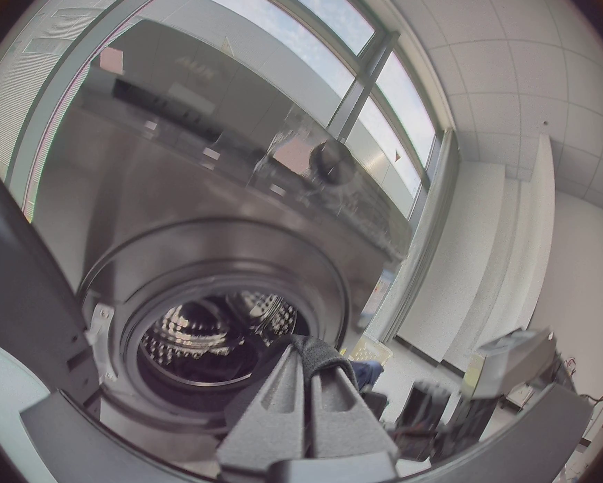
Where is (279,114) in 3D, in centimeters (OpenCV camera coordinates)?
(-2.3, -13.4, 16.6)

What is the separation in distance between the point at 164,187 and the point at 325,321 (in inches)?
11.99

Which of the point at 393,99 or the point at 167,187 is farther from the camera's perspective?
the point at 393,99

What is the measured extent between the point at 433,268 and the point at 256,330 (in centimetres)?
222.5

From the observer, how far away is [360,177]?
249mm

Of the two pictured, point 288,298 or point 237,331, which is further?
point 237,331

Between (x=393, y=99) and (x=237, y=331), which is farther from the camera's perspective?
(x=393, y=99)

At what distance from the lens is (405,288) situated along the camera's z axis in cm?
174.7

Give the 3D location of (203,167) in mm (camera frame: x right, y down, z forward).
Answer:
(-90, -69, 146)

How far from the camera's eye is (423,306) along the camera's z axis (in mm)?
1858

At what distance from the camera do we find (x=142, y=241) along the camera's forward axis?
0.453ft

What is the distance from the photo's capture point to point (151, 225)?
0.445 feet

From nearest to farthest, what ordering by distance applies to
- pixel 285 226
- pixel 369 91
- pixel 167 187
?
pixel 167 187 < pixel 285 226 < pixel 369 91

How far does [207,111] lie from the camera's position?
12.6cm

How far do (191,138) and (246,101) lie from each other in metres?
0.063

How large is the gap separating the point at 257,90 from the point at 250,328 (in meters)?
0.641

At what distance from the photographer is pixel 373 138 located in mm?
1268

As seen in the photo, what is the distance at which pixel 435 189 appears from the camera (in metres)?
1.670

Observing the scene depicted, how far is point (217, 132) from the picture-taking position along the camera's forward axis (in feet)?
0.456

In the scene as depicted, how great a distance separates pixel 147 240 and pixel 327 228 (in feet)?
0.685

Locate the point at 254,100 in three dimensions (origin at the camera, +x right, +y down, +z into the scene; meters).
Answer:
(-0.047, -0.140, 0.148)

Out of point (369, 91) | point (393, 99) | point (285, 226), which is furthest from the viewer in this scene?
point (393, 99)

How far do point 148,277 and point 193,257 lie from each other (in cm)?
5.4
